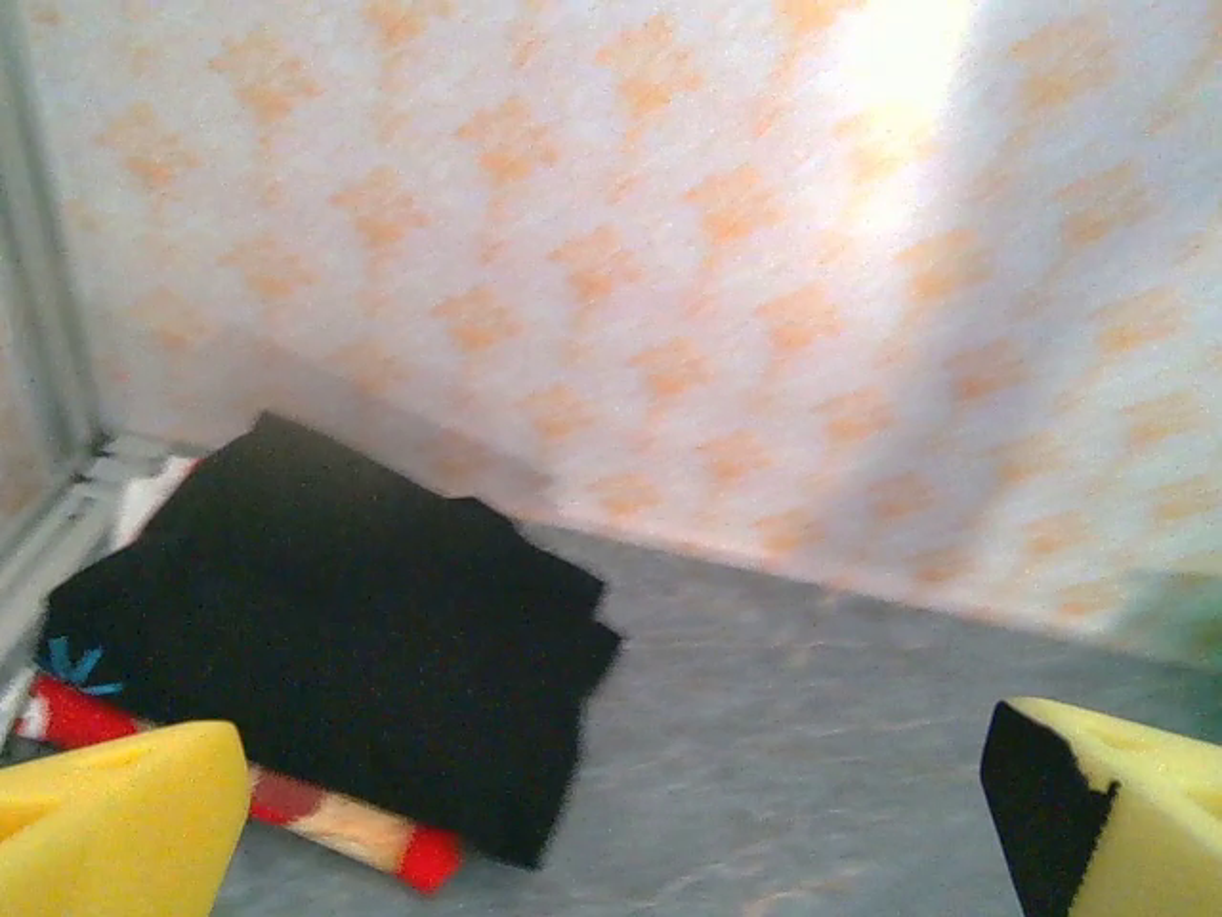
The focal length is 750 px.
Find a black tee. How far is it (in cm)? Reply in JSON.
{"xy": [344, 631], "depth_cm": 40.8}
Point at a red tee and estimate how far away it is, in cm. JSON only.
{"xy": [363, 830], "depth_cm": 37.8}
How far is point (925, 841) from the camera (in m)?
0.489
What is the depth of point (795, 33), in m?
0.403
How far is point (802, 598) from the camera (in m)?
0.627
